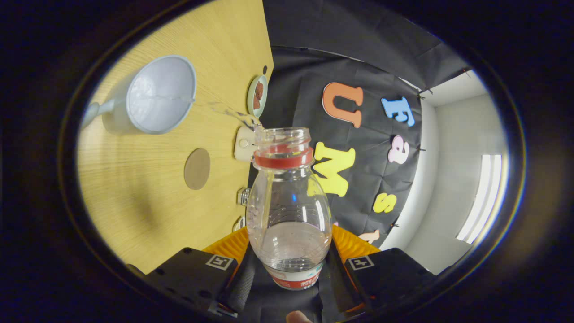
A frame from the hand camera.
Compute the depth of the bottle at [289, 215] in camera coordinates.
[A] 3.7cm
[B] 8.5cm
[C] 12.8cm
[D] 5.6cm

[B] 8.5cm

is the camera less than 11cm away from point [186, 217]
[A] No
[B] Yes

[A] No

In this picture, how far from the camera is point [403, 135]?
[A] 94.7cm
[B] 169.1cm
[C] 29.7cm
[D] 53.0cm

[A] 94.7cm

